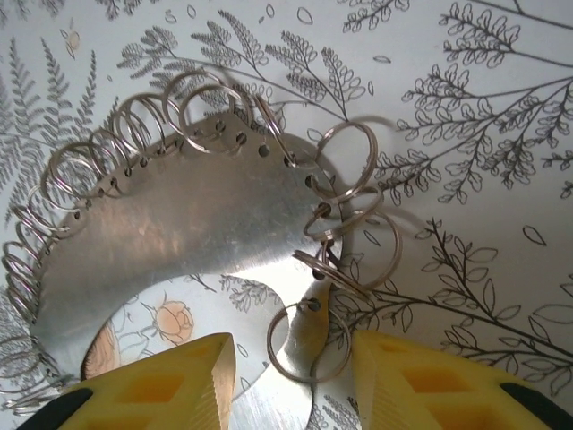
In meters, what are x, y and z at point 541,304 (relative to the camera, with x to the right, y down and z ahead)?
(0.057, 0.020, 0.079)

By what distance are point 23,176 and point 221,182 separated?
133 millimetres

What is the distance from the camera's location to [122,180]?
143 millimetres

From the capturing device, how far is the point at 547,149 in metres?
0.078

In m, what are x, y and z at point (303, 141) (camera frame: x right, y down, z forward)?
(0.004, -0.022, 0.105)

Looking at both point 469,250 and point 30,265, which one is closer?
point 469,250

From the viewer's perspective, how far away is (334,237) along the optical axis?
3.98 inches

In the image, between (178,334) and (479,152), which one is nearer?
(479,152)

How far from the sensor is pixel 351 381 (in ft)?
0.327

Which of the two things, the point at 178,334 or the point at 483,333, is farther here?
the point at 178,334

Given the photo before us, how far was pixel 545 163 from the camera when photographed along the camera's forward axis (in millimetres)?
78

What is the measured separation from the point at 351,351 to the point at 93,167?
0.131m

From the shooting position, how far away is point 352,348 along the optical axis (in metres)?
0.094

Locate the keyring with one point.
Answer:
[179, 233]

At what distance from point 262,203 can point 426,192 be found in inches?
1.94

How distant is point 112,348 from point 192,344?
0.089 meters

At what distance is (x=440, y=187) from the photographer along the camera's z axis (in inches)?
3.49

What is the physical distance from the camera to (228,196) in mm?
118
